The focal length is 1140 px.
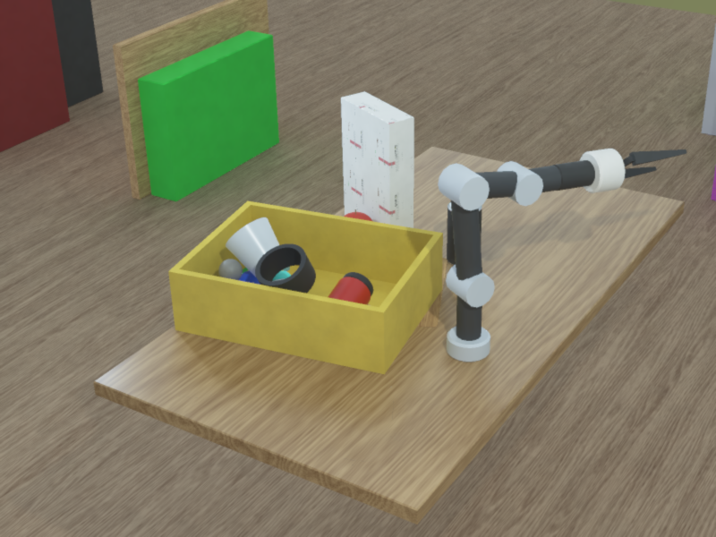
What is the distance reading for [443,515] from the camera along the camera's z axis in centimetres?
269.5

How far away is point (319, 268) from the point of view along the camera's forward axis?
86.80 inches

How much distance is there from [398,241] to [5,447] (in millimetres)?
1408

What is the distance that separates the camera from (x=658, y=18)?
20.127 feet

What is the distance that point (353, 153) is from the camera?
2.285m

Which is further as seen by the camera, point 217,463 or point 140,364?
point 217,463

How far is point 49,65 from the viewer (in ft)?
15.771

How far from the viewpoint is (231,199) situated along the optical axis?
4.255m

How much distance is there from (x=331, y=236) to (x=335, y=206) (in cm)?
203.1

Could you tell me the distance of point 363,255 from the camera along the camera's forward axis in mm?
2150

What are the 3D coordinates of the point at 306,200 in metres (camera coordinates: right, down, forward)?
(-0.192, -0.255, 4.234)

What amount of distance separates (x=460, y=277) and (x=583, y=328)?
12.49 inches

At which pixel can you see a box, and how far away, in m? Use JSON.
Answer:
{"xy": [378, 159], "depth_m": 2.209}

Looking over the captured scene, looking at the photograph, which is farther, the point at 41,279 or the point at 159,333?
the point at 41,279

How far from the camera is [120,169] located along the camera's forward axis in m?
4.518

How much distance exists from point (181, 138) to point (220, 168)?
287mm

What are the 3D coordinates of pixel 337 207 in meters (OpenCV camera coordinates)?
(-0.074, -0.225, 4.174)

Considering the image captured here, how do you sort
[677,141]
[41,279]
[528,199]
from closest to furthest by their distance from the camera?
[528,199], [41,279], [677,141]
